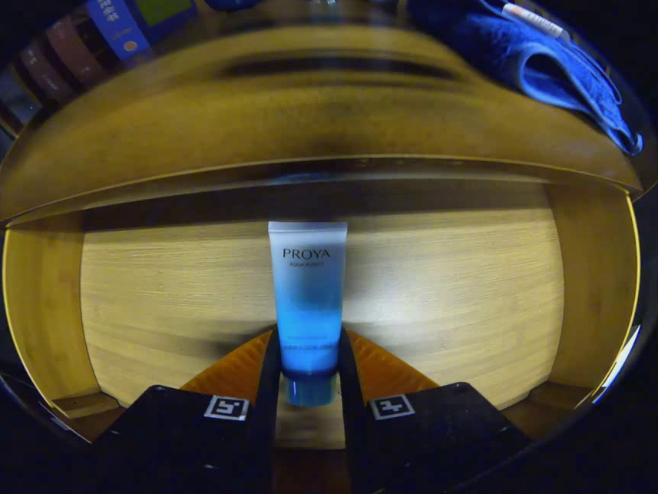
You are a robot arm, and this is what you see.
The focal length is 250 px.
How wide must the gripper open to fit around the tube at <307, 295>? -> Approximately 3.0 centimetres.
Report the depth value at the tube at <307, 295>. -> Approximately 10.9 centimetres.
